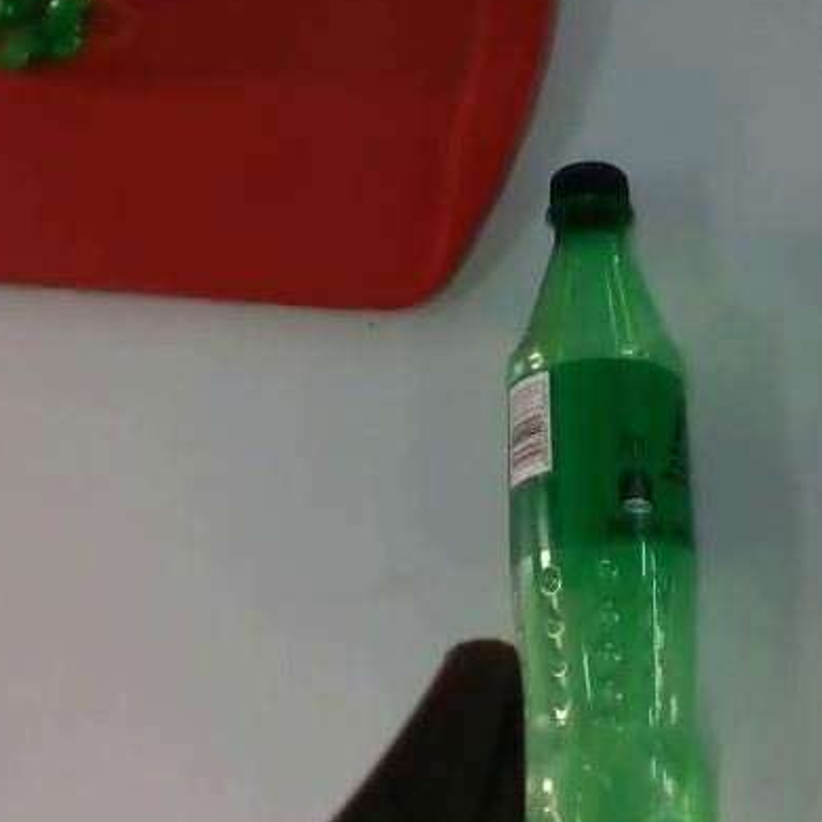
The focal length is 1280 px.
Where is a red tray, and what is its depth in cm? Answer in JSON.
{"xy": [289, 119], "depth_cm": 54.3}
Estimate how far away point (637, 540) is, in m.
0.396
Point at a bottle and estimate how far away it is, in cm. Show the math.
Position in the image: (603, 527)
Edges: (511, 512), (690, 502)
Size in pixels = sqrt((690 - 511)^2 + (512 - 502)^2) = 179 px
Actual size ≈ 5.8 cm
Distance from the camera = focal length * actual size / size in pixels = 1280 * 5.8 / 179 = 41.5 cm
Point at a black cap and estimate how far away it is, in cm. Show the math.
Position in the image: (589, 192)
Edges: (550, 196), (628, 193)
Size in pixels = sqrt((628 - 550)^2 + (196 - 193)^2) = 78 px
Actual size ≈ 2.8 cm
Distance from the camera = focal length * actual size / size in pixels = 1280 * 2.8 / 78 = 45.9 cm
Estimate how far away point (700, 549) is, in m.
0.452
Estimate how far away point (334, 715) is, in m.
0.448
